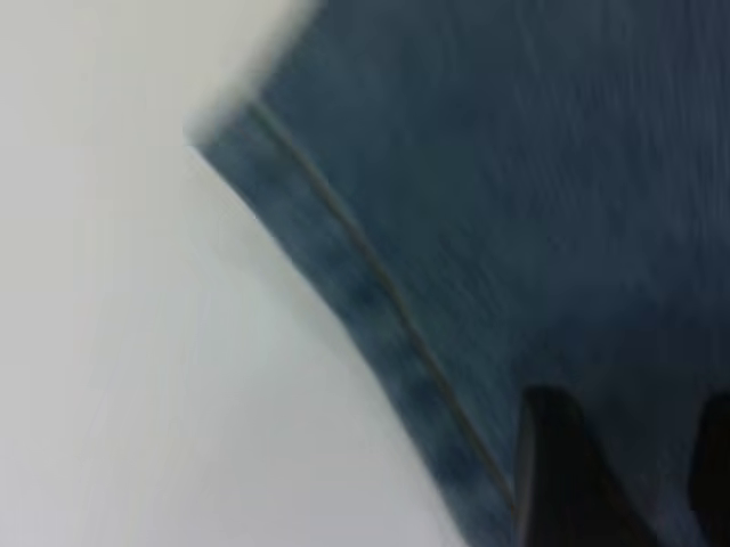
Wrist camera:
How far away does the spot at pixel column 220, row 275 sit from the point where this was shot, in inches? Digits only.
7.4
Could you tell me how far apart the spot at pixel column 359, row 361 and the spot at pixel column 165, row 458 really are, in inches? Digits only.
2.3
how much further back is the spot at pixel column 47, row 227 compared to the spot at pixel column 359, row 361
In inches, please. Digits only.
1.5
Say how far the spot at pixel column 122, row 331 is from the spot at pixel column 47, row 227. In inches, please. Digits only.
1.7
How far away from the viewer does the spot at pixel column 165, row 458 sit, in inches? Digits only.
7.3
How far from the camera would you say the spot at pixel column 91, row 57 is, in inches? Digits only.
8.4
